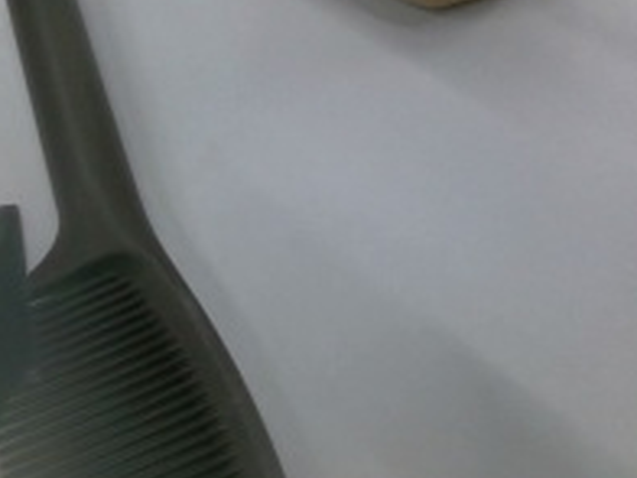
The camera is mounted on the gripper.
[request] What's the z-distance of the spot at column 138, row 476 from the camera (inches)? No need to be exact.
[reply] 5in.
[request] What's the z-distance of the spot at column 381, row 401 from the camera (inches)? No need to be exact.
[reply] 6in.
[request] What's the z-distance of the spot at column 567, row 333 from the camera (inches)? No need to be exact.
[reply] 6in.
